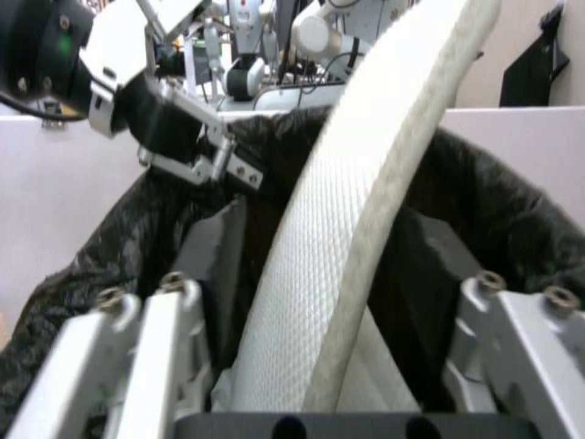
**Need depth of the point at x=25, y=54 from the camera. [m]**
0.173

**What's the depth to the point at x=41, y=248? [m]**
0.597

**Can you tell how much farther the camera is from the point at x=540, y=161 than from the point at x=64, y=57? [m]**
0.491

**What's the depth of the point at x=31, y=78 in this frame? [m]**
0.179

